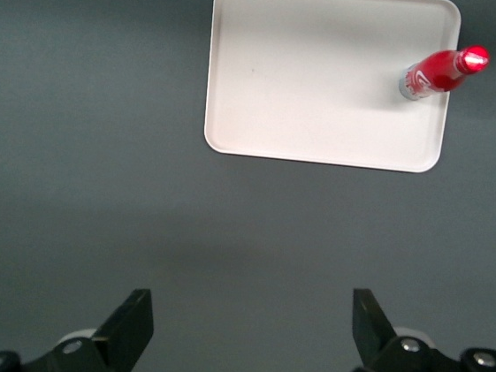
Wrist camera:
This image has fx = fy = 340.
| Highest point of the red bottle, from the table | 18.1 cm. |
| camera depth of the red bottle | 39.3 cm. |
